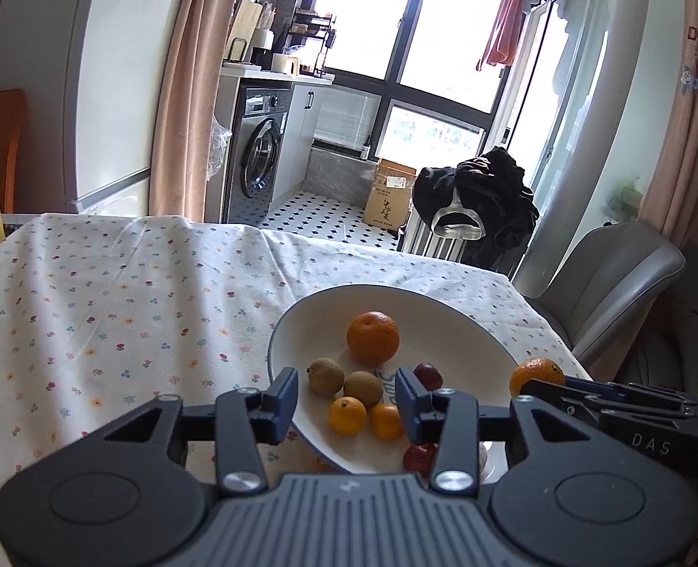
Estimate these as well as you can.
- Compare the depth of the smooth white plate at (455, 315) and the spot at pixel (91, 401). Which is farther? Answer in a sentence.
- Between the smooth white plate at (455, 315) and the spot at pixel (91, 401), the one lying at greater depth is the smooth white plate at (455, 315).
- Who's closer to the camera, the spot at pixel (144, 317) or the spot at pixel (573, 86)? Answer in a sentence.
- Comparing the spot at pixel (144, 317) with the spot at pixel (573, 86), the nearer to the camera is the spot at pixel (144, 317).
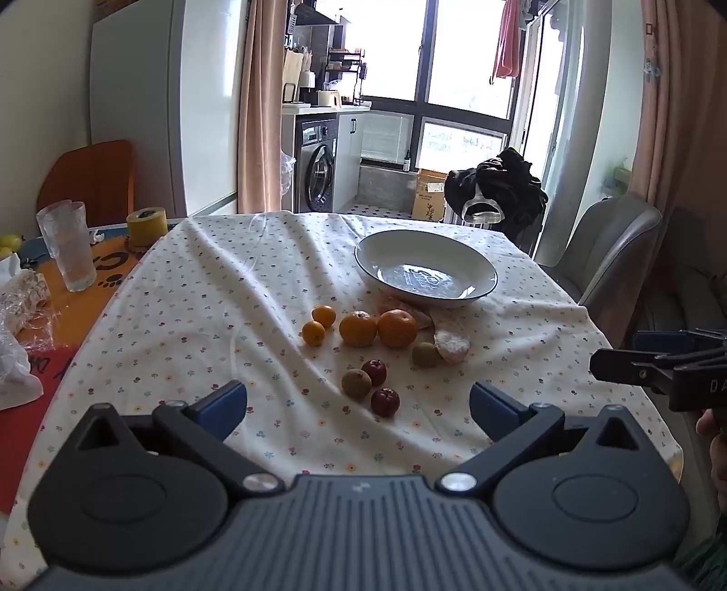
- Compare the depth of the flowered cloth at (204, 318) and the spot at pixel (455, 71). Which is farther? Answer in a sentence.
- Between the flowered cloth at (204, 318) and the spot at pixel (455, 71), the one lying at greater depth is the spot at pixel (455, 71).
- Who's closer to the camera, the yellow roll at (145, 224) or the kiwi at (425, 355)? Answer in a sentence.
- Comparing the yellow roll at (145, 224) with the kiwi at (425, 355), the nearer to the camera is the kiwi.
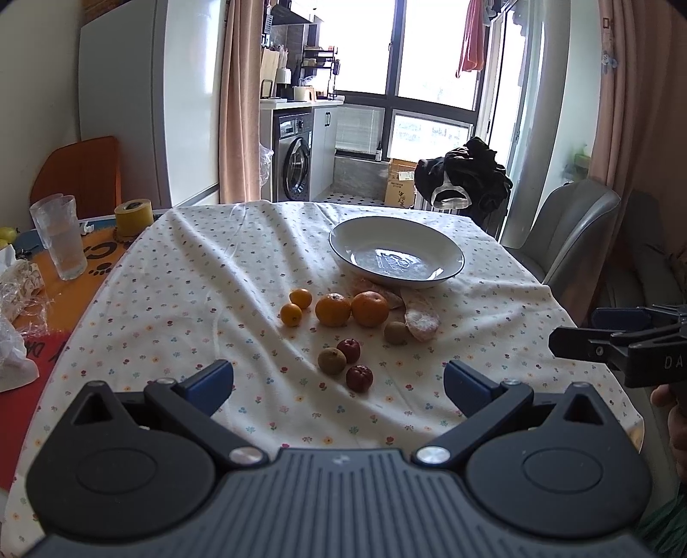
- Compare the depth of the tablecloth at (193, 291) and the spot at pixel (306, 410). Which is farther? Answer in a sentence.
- Between the tablecloth at (193, 291) and the spot at pixel (306, 410), the one lying at greater depth is the tablecloth at (193, 291).
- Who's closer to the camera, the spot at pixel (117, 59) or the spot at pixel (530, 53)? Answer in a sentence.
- Comparing the spot at pixel (117, 59) with the spot at pixel (530, 53), the nearer to the camera is the spot at pixel (117, 59).
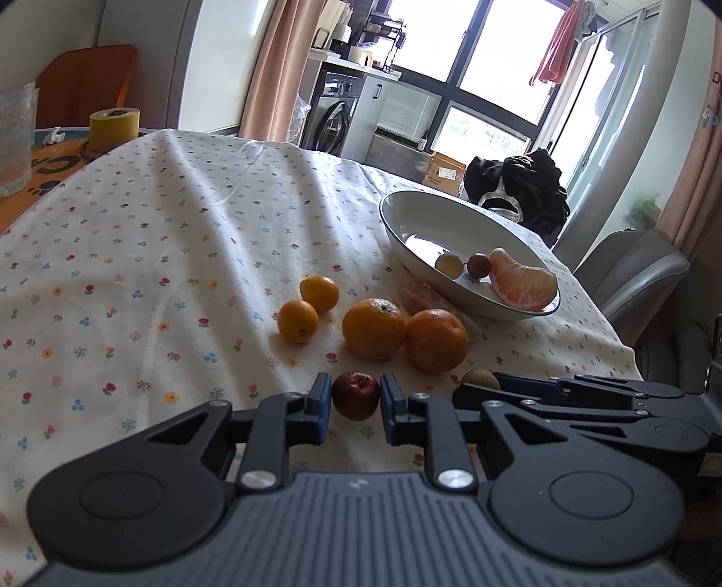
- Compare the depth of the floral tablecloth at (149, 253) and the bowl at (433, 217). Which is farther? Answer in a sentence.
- Between the floral tablecloth at (149, 253) and the bowl at (433, 217), the one lying at greater depth is the bowl.
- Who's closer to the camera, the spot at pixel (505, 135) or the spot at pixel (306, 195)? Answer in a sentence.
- Comparing the spot at pixel (505, 135) with the spot at pixel (306, 195), the nearer to the camera is the spot at pixel (306, 195).
